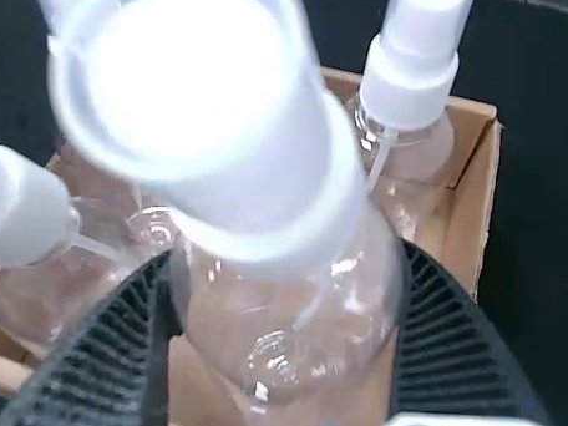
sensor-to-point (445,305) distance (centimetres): 10.7
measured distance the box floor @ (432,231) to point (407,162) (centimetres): 8.9
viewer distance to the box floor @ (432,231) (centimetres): 24.4
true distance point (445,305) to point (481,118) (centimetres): 13.1
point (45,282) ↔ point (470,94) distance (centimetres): 23.5
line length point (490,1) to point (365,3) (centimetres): 7.1
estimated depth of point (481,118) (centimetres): 21.8
